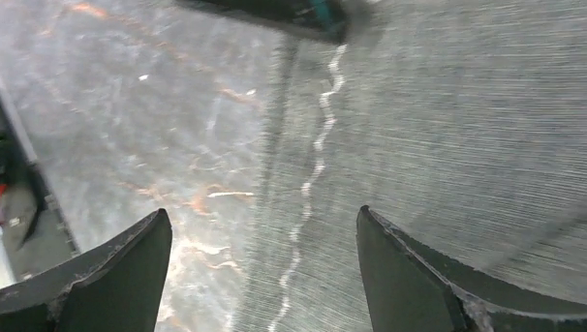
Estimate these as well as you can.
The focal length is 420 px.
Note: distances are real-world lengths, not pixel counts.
From point (173,238) to point (206,116) it is 8 cm.
The distance between the lens and point (110,322) is 9 cm.
The camera sees point (0,232) at a depth of 43 cm.
Looking at point (82,292) and point (173,238), what sits nearer the lens is point (82,292).
The depth at point (206,116) is 25 cm.
Between point (82,292) and point (0,232), the distance is 45 cm.
